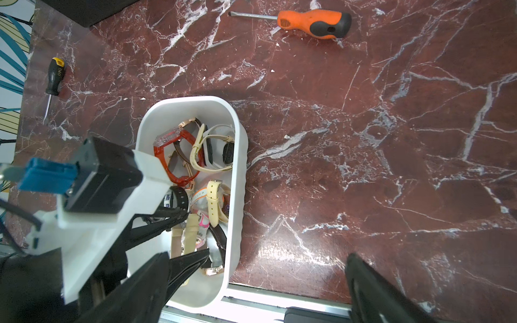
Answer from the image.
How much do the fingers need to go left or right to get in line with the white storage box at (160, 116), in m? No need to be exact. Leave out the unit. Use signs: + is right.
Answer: -0.14
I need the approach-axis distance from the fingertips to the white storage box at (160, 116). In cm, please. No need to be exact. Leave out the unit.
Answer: 21
